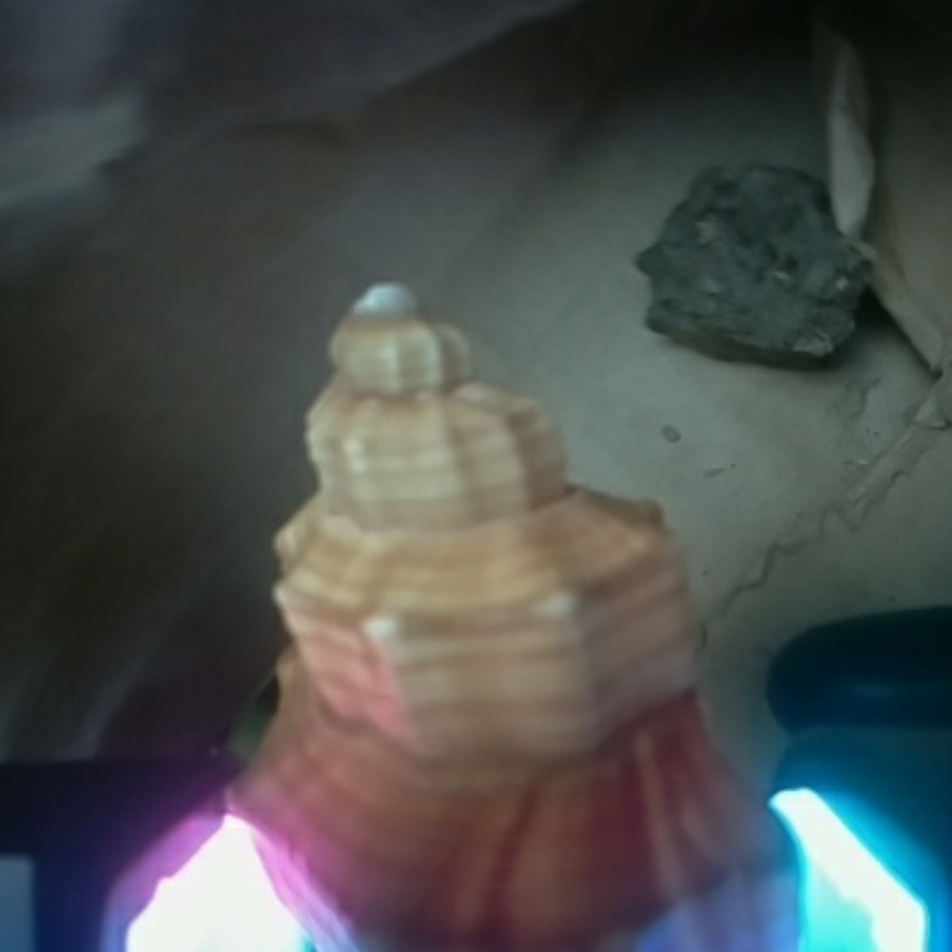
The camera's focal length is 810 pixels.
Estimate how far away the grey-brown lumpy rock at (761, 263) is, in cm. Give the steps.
Physical span ≈ 3.4 cm
Endpoints: (644, 249), (867, 277)
Span in pixels = √((867 - 644)² + (277 - 249)²) = 225 px
Depth = focal length · physical span / span in pixels = 810 · 3.4 / 225 = 12.2 cm
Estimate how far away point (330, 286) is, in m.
0.143
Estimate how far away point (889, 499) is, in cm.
14.2
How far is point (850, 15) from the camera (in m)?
0.136
